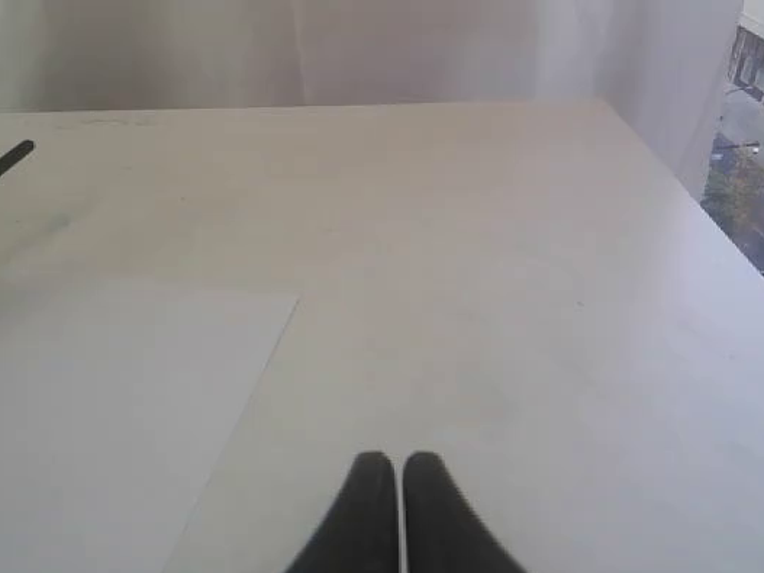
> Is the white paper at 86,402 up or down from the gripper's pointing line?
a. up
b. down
b
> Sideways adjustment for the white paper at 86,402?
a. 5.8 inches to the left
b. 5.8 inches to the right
a
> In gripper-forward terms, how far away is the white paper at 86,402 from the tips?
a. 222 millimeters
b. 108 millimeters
a
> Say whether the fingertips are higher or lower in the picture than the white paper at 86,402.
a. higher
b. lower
b
